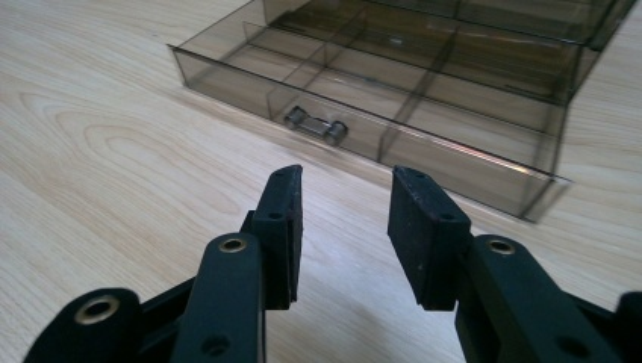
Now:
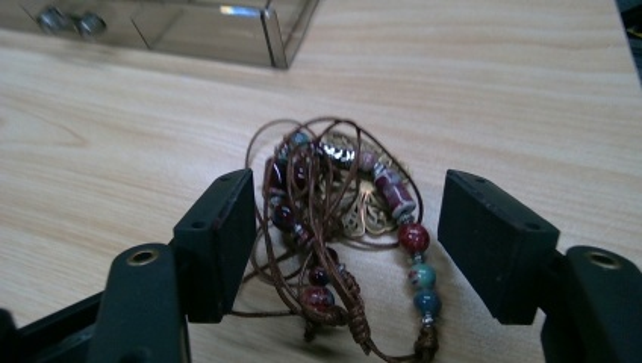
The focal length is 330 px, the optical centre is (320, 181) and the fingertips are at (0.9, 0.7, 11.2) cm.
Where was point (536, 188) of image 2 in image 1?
out of view
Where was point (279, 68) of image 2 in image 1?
[526, 221]
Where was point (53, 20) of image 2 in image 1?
[296, 116]
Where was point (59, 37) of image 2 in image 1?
[286, 126]
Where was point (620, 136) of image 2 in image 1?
out of view
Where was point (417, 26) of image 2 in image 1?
out of view
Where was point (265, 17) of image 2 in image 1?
[556, 182]
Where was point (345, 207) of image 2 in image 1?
out of view
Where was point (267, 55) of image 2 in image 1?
[518, 204]
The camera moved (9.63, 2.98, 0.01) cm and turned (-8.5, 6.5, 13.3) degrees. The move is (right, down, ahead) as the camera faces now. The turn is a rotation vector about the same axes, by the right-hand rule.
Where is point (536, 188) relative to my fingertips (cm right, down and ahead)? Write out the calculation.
Same point in image 1: out of view, so can't triangulate
Depth by eye ≈ 11.9 cm
Right of the camera = (x - centre x) * depth / focal length = (536 - 320) * 11.9 / 330 = 7.8 cm
Down from the camera = (y - centre y) * depth / focal length = (188 - 181) * 11.9 / 330 = 0.3 cm
Offset = (right, down, depth) - fingertips = (7.8, 0.3, 11.9) - (0.9, 0.7, 11.2) = (6.9, -0.4, 0.7) cm
Between the fingers? no
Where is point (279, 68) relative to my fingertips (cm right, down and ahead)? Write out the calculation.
Same point in image 1: (526, 221)
Lens distortion: small
Corrected for the turn = (526, 221) rotated by (8.5, -6.5, -13.3) degrees = (476, 130)
Disparity in x = 476 - 279 = 197 px
Pixels from centre = 476 - 320 = 156 px
Depth = (focal length * move right - pixels from centre * move ahead) / disparity = (330 * 9.63 - 156 * 0.01) / 197 = (3177.9 - 1.56) / 197 = 3176.34 / 197 = 16.1 cm
Right of the camera = (x - centre x) * depth / focal length = (279 - 320) * 16.1 / 330 = -2.0 cm
Down from the camera = (y - centre y) * depth / focal length = (68 - 181) * 16.1 / 330 = -5.5 cm
Offset = (right, down, depth) - fingertips = (-2.0, -5.5, 16.1) - (0.9, 0.7, 11.2) = (-2.9, -6.2, 4.9) cm
Between the fingers? no
